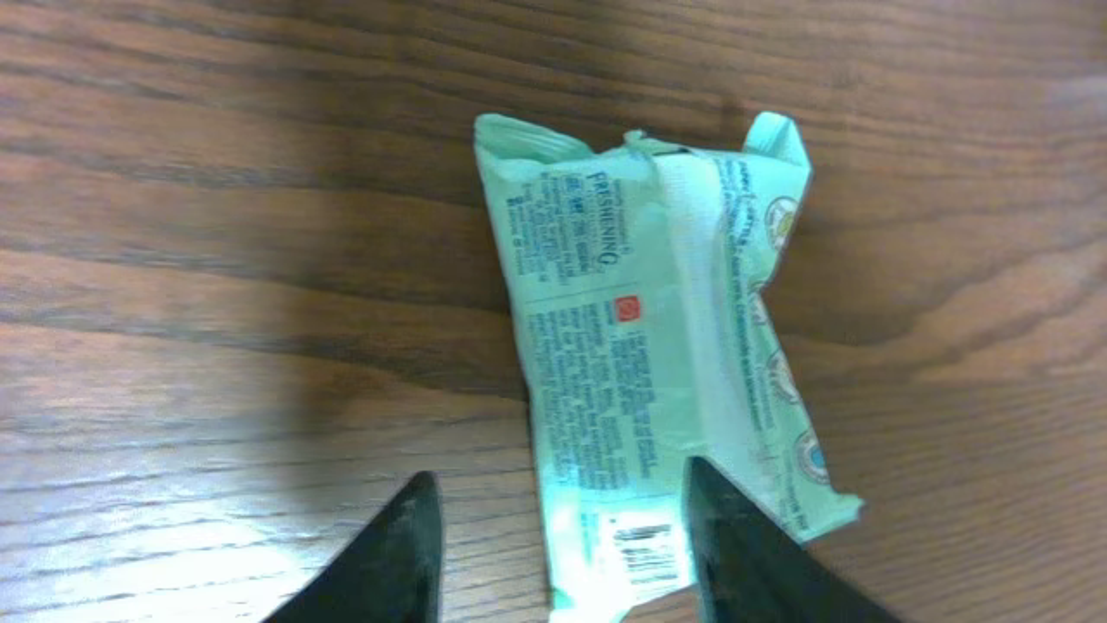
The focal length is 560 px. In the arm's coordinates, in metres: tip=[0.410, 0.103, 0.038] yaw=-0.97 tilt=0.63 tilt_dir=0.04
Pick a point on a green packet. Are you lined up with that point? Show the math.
Green packet: pixel (644, 227)
Spot straight below the gripper: (481, 467)
Offset right in the image ≈ 0.023 m
Offset up in the image ≈ 0.053 m
Image right, in the arm's axes = (cos(yaw), sin(yaw)) = (cos(-0.97), sin(-0.97)) = (0.565, -0.825)
Image up, in the arm's axes = (-sin(yaw), cos(yaw)) = (0.825, 0.565)
Move = offset right × image right + offset up × image up = 0.023 × (0.565, -0.825) + 0.053 × (0.825, 0.565) = (0.057, 0.011) m
New position = tip + move = (0.410, 0.103) + (0.057, 0.011) = (0.467, 0.114) m
Length of the move = √(0.057² + 0.011²) = 0.058 m
Lined up (within 0.02 m)? 0.058 ≥ 0.02, so no
